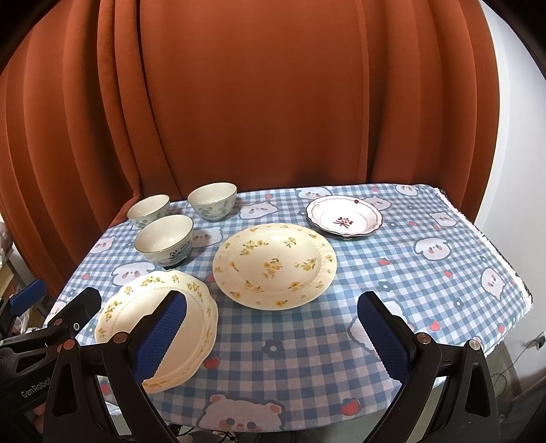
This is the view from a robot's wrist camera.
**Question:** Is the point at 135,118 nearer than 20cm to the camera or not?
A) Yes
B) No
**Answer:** B

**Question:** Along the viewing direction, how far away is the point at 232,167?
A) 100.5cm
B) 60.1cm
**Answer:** B

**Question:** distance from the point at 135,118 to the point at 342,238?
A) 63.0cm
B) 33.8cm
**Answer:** A

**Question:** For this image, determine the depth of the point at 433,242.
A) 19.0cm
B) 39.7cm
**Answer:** B

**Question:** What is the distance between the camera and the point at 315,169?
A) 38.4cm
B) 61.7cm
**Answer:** B

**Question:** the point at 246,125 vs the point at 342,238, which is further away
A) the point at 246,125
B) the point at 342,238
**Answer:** A

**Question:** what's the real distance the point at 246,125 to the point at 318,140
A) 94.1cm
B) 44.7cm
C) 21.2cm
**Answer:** C

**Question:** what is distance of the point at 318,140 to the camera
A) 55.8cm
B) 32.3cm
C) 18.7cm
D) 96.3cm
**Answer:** A

